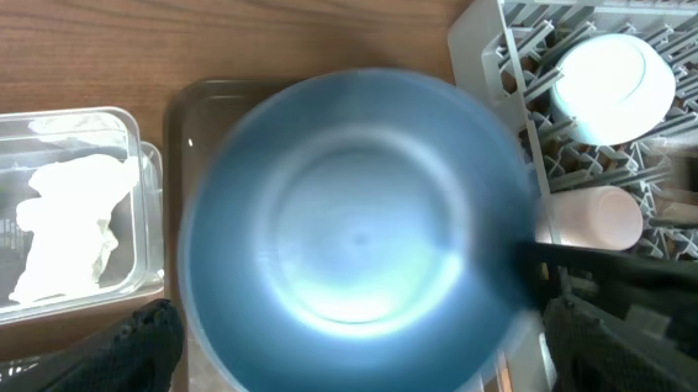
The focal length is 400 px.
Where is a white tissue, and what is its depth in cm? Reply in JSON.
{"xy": [82, 186], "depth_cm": 32.8}
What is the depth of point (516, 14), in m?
0.456
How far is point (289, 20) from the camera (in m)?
0.445
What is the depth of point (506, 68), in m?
0.394
